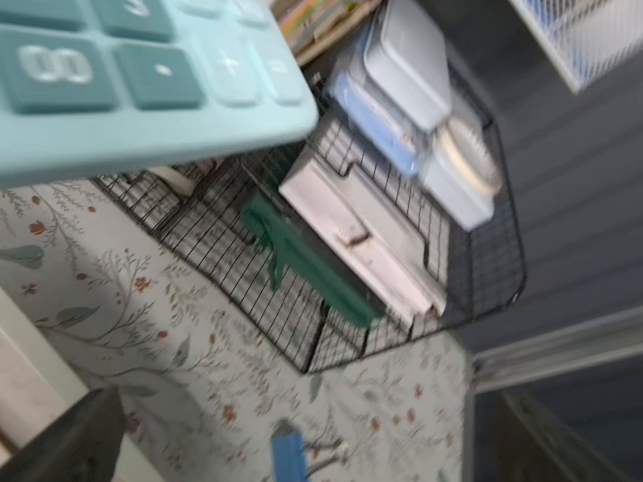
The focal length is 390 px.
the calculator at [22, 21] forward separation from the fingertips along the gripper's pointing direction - 2 cm
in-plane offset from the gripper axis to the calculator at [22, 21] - left 6 cm / up 8 cm
